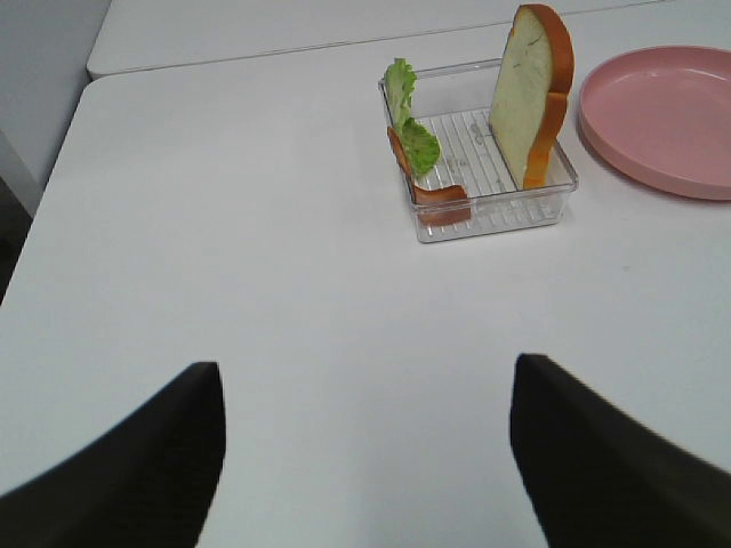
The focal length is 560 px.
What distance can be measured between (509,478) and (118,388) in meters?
0.276

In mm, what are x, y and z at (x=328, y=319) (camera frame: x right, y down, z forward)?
(-27, 54, 434)

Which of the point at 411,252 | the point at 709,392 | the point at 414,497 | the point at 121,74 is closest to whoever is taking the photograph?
the point at 414,497

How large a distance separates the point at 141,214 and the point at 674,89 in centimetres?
54.2

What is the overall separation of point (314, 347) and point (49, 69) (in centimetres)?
45.6

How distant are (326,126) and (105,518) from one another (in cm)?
55.1

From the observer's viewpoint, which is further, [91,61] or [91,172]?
[91,61]

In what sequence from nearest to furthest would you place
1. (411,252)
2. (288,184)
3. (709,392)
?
(709,392) < (411,252) < (288,184)

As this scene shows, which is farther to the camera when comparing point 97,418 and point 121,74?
point 121,74

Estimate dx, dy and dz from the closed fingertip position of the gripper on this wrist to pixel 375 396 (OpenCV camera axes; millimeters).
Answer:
(8, 70, 268)

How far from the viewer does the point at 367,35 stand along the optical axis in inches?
27.92

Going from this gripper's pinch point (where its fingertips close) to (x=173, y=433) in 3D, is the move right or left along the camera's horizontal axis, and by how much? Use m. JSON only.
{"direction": "left", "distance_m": 0.031}

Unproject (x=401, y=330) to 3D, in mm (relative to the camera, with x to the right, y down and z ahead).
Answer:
(29, 61, 423)

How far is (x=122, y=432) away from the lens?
88mm

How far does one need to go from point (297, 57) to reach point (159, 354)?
41.4cm

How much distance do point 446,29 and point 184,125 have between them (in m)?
0.340

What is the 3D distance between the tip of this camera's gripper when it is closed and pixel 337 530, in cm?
25.3

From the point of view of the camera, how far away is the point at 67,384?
41.3 centimetres

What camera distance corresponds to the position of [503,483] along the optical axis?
34.5cm

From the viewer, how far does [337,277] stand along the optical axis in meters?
0.460

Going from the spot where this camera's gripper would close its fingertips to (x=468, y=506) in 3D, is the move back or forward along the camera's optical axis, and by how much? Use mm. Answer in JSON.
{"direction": "forward", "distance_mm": 217}

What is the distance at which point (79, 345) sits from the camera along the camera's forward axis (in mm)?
435

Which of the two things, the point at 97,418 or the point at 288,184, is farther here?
the point at 288,184

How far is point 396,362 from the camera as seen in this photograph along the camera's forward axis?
0.405m

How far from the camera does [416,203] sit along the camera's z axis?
44.8cm

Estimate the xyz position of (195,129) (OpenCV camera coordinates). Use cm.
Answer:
(-17.9, -12.8, 60.7)

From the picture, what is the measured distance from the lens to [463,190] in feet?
1.668
